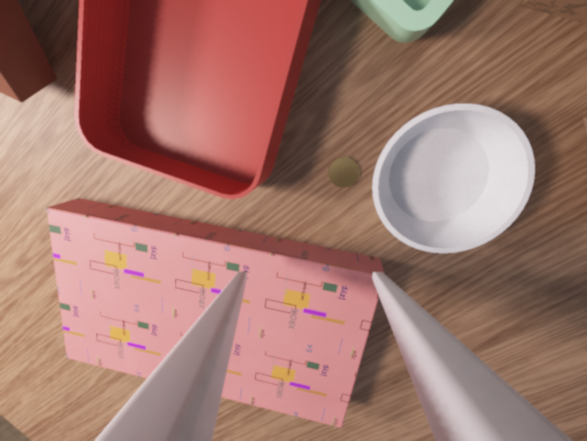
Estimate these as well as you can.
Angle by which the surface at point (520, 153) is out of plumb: 15°
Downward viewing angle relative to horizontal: 70°
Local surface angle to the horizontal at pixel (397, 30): 90°
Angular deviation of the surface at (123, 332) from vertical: 90°
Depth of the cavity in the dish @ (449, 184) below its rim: 0.8 inches
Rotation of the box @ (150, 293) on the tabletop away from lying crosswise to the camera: 9°
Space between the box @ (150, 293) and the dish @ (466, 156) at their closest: 0.9 inches
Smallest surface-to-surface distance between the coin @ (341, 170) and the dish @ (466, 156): 0.6 inches
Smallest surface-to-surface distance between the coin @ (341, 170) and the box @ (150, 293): 1.7 inches
